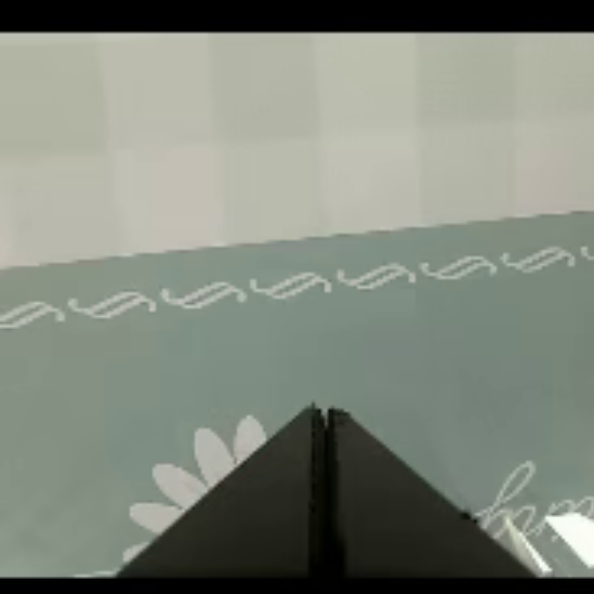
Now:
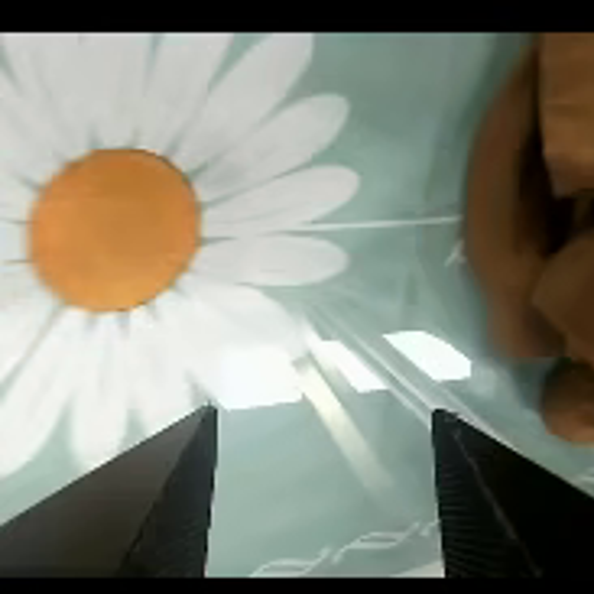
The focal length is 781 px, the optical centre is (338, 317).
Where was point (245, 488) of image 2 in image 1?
out of view
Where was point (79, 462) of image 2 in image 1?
out of view
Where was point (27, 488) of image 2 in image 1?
out of view
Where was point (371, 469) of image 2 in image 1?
out of view
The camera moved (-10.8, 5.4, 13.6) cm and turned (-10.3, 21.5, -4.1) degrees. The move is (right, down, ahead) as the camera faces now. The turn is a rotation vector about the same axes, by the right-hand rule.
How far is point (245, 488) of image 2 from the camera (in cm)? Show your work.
Same point in image 1: out of view, so can't triangulate
Depth by eye ~ 22.6 cm
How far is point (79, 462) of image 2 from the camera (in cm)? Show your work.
Same point in image 1: out of view, so can't triangulate
Depth by eye ~ 19.7 cm
